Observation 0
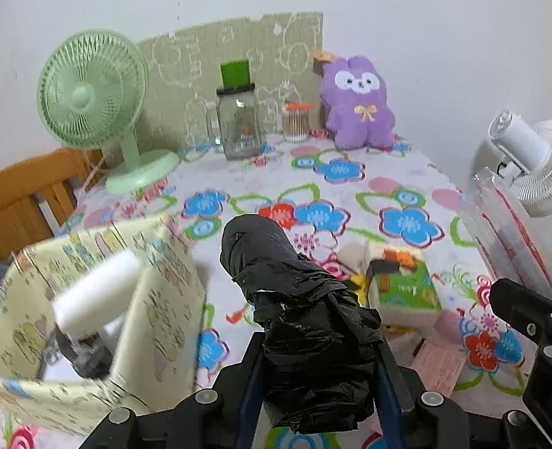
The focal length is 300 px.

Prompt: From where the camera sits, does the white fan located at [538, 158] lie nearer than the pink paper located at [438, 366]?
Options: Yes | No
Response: No

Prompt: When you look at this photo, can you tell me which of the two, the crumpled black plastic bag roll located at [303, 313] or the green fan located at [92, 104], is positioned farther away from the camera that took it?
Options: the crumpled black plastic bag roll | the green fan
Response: the green fan

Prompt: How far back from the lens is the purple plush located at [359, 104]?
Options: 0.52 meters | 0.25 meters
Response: 0.52 meters

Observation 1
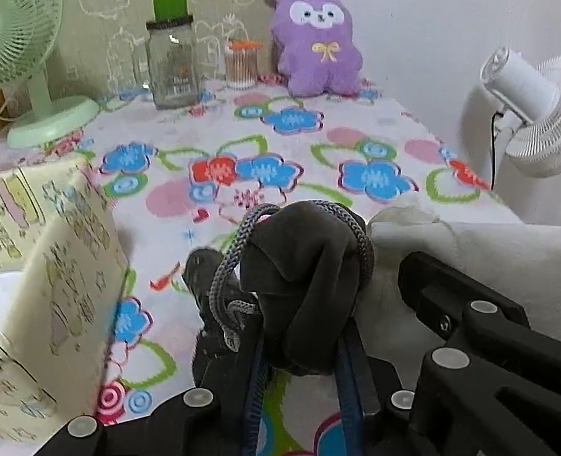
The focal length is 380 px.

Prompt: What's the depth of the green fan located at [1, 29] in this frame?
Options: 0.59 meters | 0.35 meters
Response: 0.35 meters

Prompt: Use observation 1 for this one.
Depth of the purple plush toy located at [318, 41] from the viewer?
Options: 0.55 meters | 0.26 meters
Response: 0.55 meters

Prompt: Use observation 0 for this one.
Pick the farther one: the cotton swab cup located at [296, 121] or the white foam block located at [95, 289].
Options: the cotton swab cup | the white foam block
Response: the cotton swab cup

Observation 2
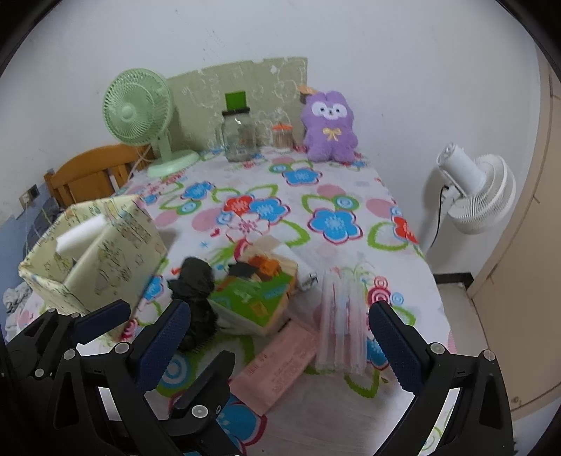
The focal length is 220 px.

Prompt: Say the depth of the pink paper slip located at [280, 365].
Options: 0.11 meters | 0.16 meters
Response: 0.16 meters

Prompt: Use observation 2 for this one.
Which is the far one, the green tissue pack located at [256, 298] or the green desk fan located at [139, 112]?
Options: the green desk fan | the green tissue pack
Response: the green desk fan

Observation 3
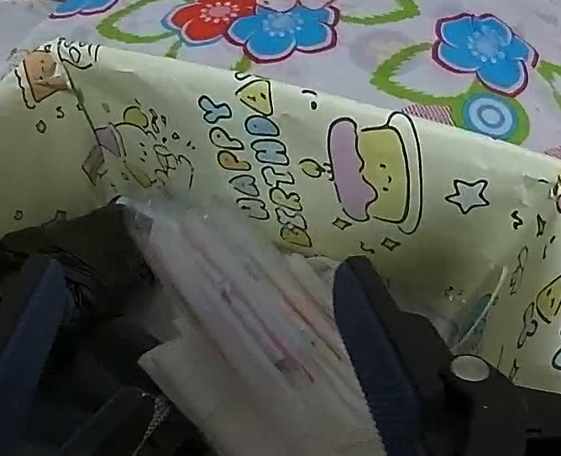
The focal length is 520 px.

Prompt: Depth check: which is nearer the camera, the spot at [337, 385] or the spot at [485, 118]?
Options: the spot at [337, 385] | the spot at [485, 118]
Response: the spot at [337, 385]

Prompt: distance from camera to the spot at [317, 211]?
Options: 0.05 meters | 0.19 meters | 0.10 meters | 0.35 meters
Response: 0.19 meters

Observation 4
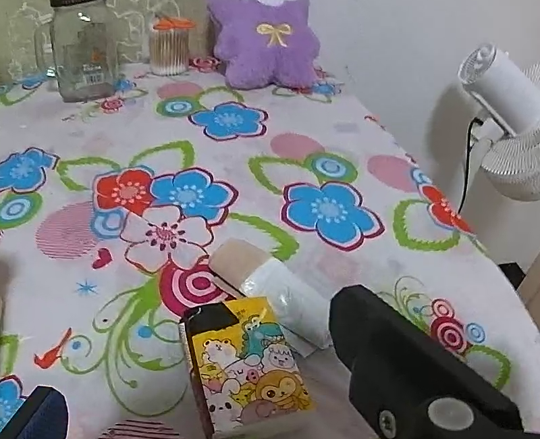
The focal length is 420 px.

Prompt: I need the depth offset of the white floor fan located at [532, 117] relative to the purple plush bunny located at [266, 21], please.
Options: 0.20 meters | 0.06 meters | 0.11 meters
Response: 0.11 meters

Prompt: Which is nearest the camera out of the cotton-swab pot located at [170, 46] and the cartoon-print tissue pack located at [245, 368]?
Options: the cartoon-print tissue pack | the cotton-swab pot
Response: the cartoon-print tissue pack

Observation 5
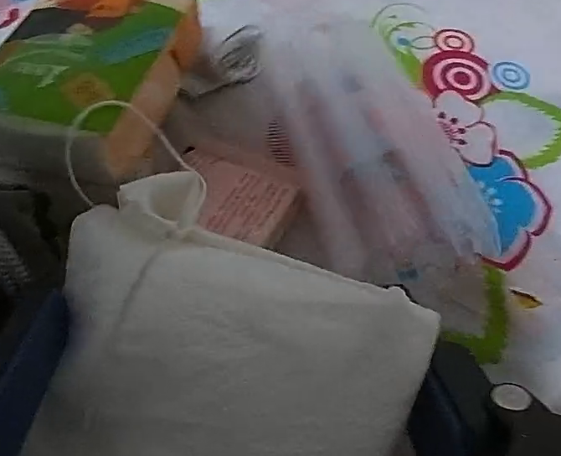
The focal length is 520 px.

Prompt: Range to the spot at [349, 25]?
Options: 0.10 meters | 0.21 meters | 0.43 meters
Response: 0.21 meters

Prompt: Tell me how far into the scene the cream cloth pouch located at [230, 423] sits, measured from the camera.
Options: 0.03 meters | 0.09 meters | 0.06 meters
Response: 0.09 meters

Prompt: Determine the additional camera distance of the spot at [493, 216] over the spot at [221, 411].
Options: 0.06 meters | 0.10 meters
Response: 0.06 meters

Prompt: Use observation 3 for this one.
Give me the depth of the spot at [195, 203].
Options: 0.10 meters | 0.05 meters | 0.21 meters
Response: 0.21 meters

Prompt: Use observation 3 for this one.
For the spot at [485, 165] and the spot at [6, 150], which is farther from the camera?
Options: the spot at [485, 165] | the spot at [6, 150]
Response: the spot at [6, 150]

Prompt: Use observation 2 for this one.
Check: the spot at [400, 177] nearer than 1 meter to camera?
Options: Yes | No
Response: Yes

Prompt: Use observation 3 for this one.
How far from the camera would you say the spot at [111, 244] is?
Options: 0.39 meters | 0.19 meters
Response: 0.19 meters

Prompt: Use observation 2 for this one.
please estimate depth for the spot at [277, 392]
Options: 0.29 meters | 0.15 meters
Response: 0.15 meters

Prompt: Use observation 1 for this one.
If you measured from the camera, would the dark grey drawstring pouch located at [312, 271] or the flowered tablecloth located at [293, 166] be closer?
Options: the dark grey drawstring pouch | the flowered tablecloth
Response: the dark grey drawstring pouch

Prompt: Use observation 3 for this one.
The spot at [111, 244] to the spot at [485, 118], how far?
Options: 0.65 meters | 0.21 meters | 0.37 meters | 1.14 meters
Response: 0.21 meters

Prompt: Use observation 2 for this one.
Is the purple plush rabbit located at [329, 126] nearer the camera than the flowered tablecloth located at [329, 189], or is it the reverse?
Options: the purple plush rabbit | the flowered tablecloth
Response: the flowered tablecloth

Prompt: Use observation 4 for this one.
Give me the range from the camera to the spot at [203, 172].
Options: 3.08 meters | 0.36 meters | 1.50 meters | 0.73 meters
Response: 0.36 meters

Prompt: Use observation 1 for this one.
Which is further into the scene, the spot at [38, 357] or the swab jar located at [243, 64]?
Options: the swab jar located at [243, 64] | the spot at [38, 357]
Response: the swab jar located at [243, 64]

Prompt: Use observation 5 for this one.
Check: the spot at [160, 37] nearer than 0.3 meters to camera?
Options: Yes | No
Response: Yes

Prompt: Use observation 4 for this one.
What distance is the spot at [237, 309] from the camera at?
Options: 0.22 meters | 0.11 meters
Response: 0.22 meters

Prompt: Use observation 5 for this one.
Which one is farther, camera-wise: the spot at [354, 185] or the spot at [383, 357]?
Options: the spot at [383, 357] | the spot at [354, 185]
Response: the spot at [354, 185]

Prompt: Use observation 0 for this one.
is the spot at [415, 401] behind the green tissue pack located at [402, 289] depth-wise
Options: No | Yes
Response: No

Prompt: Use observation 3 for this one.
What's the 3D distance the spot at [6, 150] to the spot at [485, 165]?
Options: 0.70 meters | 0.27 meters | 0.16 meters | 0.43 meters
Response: 0.16 meters

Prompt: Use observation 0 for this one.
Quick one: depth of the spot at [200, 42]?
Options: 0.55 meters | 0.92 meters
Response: 0.55 meters

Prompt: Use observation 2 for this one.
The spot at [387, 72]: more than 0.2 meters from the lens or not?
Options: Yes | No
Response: Yes

